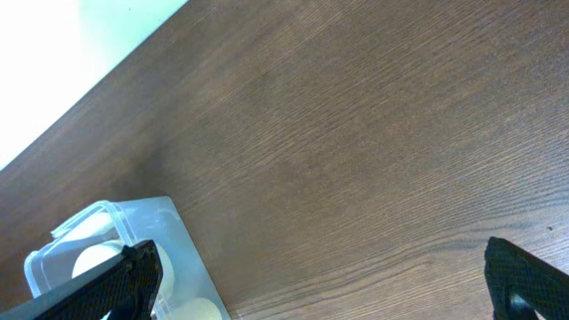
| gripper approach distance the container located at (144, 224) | 233 millimeters |
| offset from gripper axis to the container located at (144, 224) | Left: 205 millimeters and down: 179 millimeters |
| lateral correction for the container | Left |
